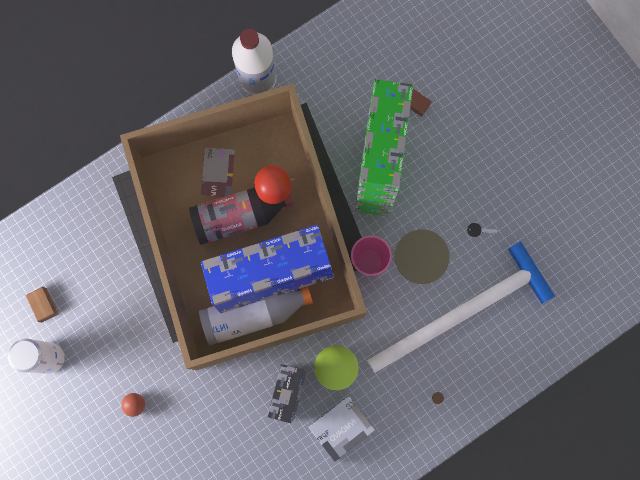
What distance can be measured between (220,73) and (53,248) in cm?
116.3

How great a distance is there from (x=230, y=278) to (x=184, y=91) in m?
1.289

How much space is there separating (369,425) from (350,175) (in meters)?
0.435

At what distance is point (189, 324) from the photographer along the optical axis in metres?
1.542

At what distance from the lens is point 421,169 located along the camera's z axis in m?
1.591

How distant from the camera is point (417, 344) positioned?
4.979 ft

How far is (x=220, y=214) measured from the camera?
1.508m

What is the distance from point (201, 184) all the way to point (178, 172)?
4.7 cm

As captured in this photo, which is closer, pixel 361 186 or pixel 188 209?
pixel 361 186

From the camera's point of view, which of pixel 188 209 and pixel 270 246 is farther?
pixel 188 209

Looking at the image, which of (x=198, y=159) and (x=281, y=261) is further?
(x=198, y=159)

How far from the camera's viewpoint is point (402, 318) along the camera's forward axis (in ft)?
5.079

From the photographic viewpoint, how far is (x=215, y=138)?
160.0 centimetres

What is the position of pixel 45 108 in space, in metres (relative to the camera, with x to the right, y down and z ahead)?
(-0.794, -0.380, 2.593)

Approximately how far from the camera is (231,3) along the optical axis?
2643 millimetres

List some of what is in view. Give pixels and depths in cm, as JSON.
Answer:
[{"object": "bottle", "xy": [251, 316], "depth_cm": 148.6}, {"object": "cup", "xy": [371, 255], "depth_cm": 156.0}]

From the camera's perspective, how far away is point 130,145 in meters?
1.495

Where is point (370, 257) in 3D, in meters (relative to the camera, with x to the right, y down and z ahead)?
(0.088, 0.030, 1.560)
